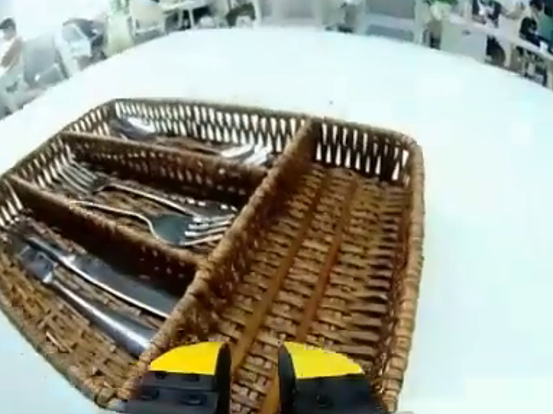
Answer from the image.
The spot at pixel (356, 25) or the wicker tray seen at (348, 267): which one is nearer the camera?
wicker tray seen at (348, 267)
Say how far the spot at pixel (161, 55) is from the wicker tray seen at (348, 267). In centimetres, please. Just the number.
76.0
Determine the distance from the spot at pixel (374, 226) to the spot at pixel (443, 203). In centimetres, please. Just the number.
8.7
